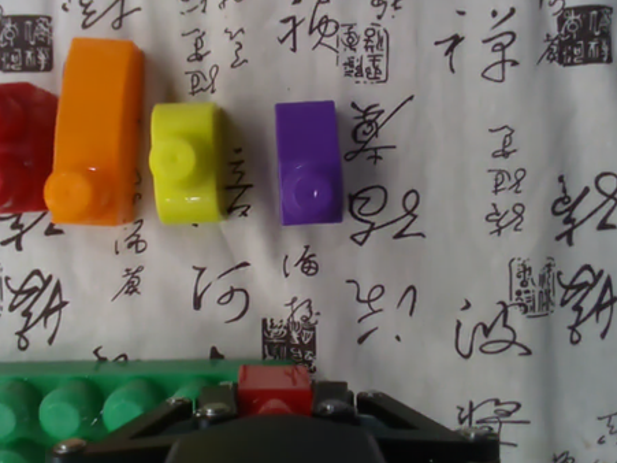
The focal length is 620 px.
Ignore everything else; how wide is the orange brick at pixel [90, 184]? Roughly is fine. 4 centimeters.
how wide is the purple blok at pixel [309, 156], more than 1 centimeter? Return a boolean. True
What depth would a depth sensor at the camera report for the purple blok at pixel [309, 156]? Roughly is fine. 30 centimeters.
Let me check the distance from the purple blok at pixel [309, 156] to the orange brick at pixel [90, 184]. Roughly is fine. 10 centimeters.
